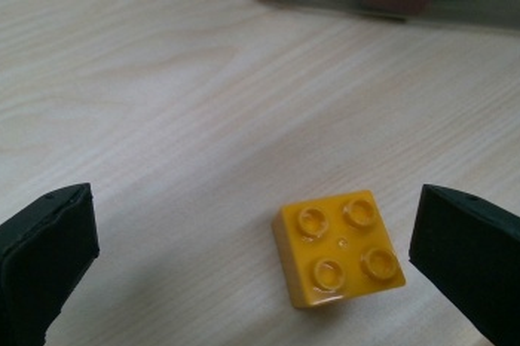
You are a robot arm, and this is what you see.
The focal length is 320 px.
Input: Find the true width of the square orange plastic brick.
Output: 35 mm
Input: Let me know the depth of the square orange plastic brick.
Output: 102 mm
